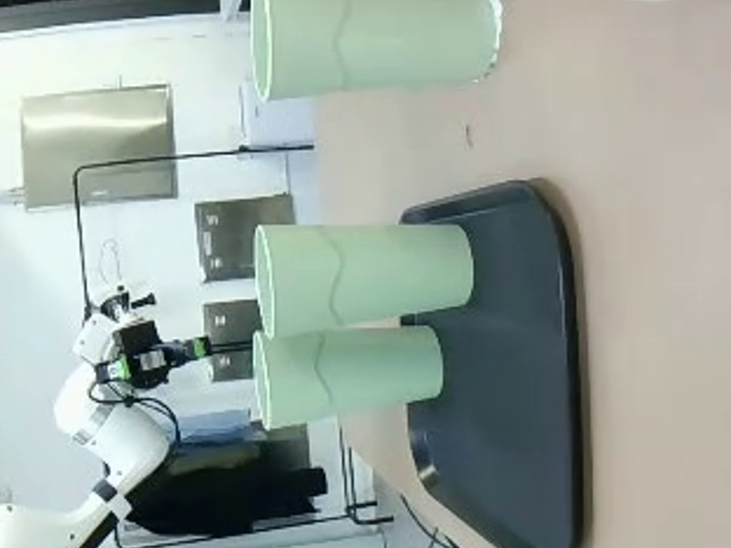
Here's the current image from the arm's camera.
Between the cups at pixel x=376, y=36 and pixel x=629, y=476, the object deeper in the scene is the cups at pixel x=376, y=36.
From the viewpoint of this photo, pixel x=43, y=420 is 416.6 cm away.
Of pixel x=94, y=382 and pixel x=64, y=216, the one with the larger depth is pixel x=64, y=216.
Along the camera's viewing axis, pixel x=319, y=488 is 434.1 cm out.
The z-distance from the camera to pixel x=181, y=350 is 109.9 cm.
